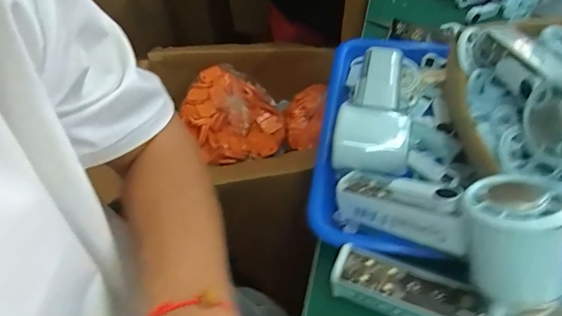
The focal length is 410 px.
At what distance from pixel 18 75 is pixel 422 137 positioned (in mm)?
299

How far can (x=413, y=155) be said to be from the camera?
1.153 feet

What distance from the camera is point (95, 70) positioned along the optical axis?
251 mm

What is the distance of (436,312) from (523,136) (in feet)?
0.451

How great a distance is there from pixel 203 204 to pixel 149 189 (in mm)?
39

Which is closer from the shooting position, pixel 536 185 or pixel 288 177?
pixel 536 185

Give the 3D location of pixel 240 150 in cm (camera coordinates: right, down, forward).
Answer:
(-6.7, -1.3, 70.2)

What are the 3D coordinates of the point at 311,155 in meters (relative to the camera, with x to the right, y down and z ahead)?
(0.057, -0.005, 0.768)

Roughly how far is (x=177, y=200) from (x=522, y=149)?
0.798 ft

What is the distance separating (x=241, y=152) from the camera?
70.5 centimetres

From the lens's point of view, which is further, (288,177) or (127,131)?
(288,177)

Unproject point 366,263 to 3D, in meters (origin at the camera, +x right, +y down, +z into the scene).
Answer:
(0.059, 0.072, 0.283)

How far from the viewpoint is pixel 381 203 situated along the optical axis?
0.290 m

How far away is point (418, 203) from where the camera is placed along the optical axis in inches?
10.49

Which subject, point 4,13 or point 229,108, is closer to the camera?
point 4,13

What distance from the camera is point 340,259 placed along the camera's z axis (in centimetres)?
28.6

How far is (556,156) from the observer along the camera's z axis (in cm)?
25.2

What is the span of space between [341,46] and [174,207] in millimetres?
255

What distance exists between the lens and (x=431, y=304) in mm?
255

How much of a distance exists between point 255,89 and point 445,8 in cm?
36.1

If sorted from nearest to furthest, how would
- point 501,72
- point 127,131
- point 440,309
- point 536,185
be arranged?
point 536,185, point 440,309, point 127,131, point 501,72

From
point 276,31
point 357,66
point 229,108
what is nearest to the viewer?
point 357,66

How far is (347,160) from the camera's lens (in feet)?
1.090
